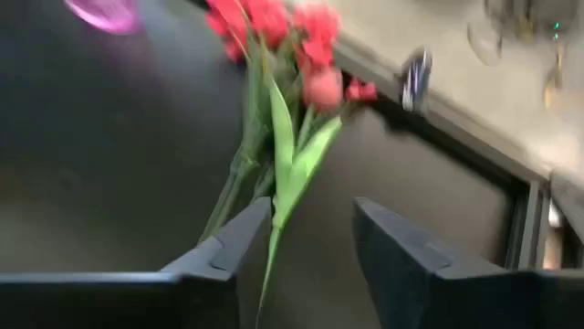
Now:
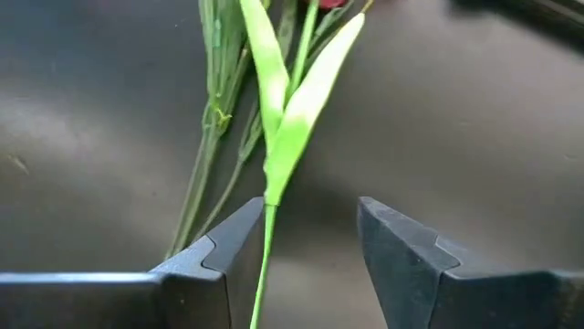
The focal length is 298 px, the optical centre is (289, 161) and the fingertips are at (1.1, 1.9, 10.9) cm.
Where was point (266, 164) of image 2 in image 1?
[275, 198]
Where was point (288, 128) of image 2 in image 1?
[294, 174]
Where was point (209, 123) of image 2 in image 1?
[237, 168]
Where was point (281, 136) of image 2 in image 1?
[290, 177]
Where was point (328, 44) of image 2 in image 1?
[318, 132]
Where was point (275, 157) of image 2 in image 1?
[283, 192]
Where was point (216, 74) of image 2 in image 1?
[249, 135]
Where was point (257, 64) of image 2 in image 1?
[276, 133]
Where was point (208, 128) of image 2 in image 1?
[235, 172]
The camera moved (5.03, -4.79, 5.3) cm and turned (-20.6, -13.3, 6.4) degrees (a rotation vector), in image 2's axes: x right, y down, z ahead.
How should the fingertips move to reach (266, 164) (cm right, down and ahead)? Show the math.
Match in image 1: (275, 198)
Lens distortion: small
Without the rotation = (275, 198) rotated by (20.6, 13.3, -6.4) degrees = (344, 86)
Shift in x = 344 − 266 = 78 px
Pixels from centre = 344 − 289 = 55 px
Depth = (focal length × move right − pixels from centre × move ahead) / shift = (298 × 5.03 − 55 × 5.3) / 78 = (1498.94 − 291.5) / 78 = 1207.44 / 78 = 15.5 cm
Right of the camera = (x − centre x) × depth / focal length = (266 − 289) × 15.5 / 298 = -1.2 cm
Down from the camera = (y − centre y) × depth / focal length = (164 − 161) × 15.5 / 298 = 0.2 cm
Offset = (right, down, depth) − fingertips = (-1.2, 0.2, 15.5) − (1.1, 1.9, 10.9) = (-2.3, -1.7, 4.6) cm
Between the fingers? no
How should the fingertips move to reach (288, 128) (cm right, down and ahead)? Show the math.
Match in image 1: (294, 174)
Lens distortion: small
Without the rotation = (294, 174) rotated by (20.6, 13.3, -6.4) degrees = (363, 57)
Shift in x = 363 − 288 = 75 px
Pixels from centre = 363 − 289 = 74 px
Depth = (focal length × move right − pixels from centre × move ahead) / shift = (298 × 5.03 − 74 × 5.3) / 75 = (1498.94 − 392.2) / 75 = 1106.74 / 75 = 14.8 cm
Right of the camera = (x − centre x) × depth / focal length = (288 − 289) × 14.8 / 298 = 0.0 cm
Down from the camera = (y − centre y) × depth / focal length = (128 − 161) × 14.8 / 298 = -1.6 cm
Offset = (right, down, depth) − fingertips = (0.0, -1.6, 14.8) − (1.1, 1.9, 10.9) = (-1.1, -3.5, 3.9) cm
Between the fingers? no
